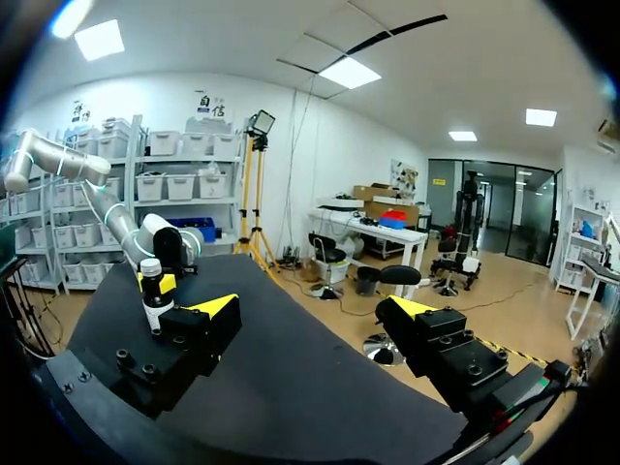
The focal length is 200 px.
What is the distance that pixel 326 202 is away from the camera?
2546 millimetres

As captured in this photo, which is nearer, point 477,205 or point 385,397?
point 385,397

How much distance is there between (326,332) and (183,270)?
1.130 ft

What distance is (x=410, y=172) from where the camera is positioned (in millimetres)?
4460

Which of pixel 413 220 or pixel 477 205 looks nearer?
pixel 477 205

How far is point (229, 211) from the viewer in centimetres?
232.3

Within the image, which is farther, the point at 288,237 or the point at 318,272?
the point at 288,237

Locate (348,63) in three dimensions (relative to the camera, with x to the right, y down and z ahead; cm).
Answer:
(36.5, -183.1, 168.4)

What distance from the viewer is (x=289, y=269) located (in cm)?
269.2

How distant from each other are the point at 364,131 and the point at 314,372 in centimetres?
381.1

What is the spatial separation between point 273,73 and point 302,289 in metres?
2.659

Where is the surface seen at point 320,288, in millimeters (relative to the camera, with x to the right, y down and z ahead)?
(55, 653, 2204)

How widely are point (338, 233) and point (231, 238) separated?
1.752m

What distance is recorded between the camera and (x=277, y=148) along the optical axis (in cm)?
253.0

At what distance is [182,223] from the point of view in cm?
193.7

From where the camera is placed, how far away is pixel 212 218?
2.209 metres

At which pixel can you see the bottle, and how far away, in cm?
[151, 313], 24.1 cm

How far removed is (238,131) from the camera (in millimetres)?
2165
